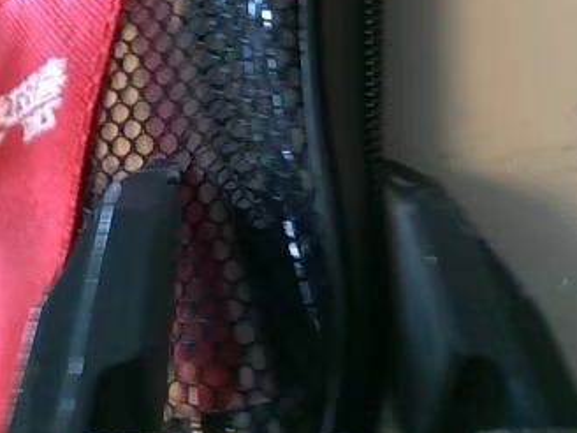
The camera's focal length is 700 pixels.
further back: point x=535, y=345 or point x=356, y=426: point x=356, y=426
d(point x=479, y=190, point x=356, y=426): 4.3 cm
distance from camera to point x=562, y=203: 11.2 cm
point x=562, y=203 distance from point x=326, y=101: 3.9 cm
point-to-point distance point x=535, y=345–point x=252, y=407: 4.9 cm
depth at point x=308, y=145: 11.3 cm
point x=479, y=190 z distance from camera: 11.8 cm
